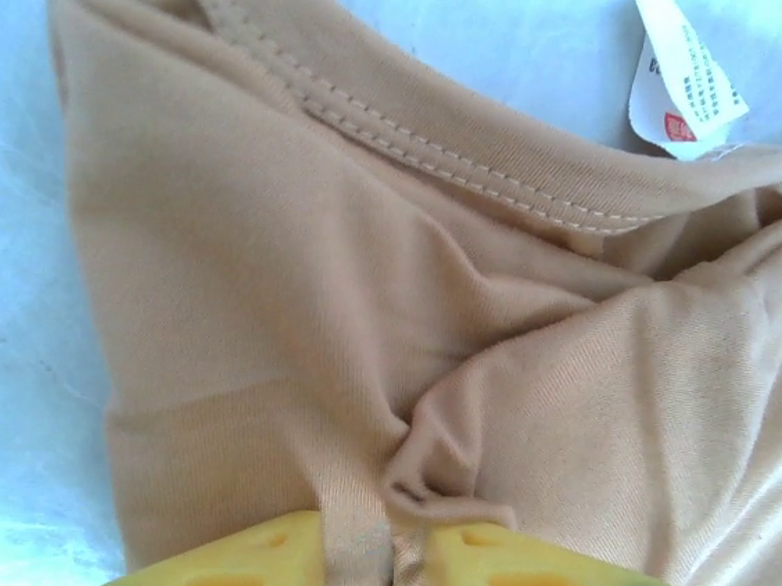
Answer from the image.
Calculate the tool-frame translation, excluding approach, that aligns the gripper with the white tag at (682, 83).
Right 5.5 cm, up 7.0 cm.
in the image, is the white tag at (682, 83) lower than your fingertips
No.
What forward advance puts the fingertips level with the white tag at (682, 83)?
3.8 cm.
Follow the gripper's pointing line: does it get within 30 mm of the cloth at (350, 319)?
No.
